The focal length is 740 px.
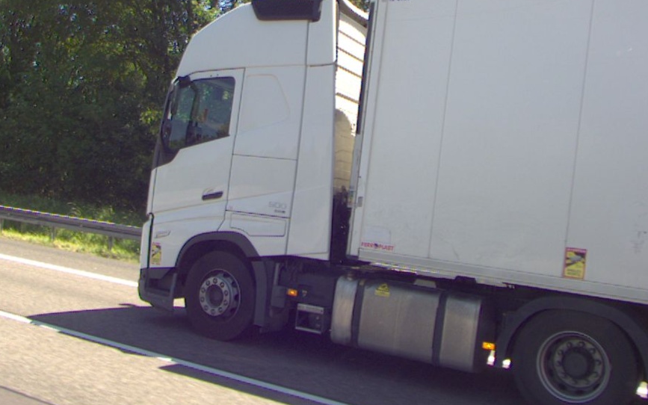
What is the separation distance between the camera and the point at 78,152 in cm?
2381

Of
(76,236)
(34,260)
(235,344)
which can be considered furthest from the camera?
(76,236)

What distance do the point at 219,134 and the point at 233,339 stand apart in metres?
2.30

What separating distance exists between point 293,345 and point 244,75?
2.94 meters

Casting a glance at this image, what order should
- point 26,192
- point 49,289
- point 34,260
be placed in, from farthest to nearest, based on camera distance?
point 26,192, point 34,260, point 49,289

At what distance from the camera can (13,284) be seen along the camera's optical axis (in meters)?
10.6

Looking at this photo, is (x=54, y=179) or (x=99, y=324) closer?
(x=99, y=324)

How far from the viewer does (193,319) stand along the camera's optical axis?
956 centimetres

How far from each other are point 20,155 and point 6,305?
20.2 meters

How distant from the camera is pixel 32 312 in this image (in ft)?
28.1

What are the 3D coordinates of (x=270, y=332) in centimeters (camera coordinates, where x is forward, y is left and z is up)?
(798, 61, -137)

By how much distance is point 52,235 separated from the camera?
60.0 feet

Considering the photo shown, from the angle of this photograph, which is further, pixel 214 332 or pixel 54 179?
pixel 54 179

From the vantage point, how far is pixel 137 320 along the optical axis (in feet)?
29.1

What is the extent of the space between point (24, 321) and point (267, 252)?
2.80 metres

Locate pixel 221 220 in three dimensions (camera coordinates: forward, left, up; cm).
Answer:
(827, 118, -19)

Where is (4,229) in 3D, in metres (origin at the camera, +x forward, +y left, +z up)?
(21.35, 9.58, -0.77)

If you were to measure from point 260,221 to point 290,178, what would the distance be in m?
0.57

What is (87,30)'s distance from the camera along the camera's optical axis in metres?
24.8

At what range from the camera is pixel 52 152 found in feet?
84.5

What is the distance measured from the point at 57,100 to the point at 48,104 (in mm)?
4561

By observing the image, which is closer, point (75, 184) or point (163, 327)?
point (163, 327)

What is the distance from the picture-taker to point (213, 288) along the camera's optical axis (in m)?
8.23
